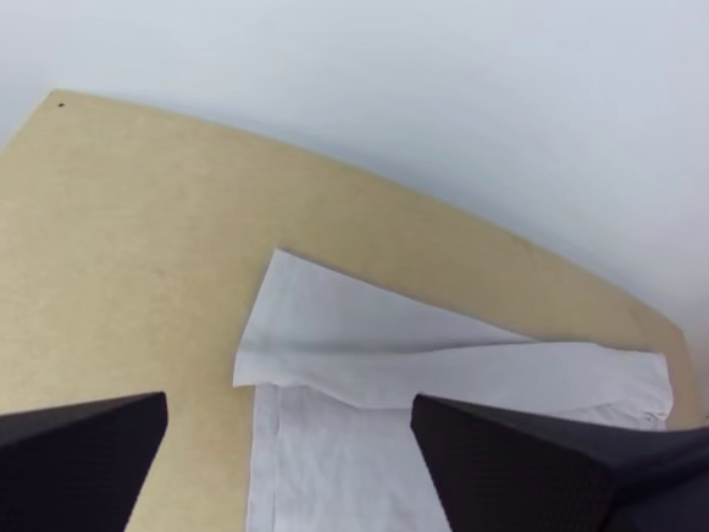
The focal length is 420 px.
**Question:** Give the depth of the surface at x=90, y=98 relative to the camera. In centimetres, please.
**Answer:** 35.2cm

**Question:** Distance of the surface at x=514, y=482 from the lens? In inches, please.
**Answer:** 2.5in

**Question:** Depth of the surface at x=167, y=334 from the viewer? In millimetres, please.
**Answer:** 264mm

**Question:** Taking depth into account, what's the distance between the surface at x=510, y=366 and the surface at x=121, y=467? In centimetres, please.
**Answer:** 38.5cm

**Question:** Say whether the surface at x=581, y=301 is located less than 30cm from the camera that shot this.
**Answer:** no

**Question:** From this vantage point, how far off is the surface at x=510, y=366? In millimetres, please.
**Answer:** 392mm

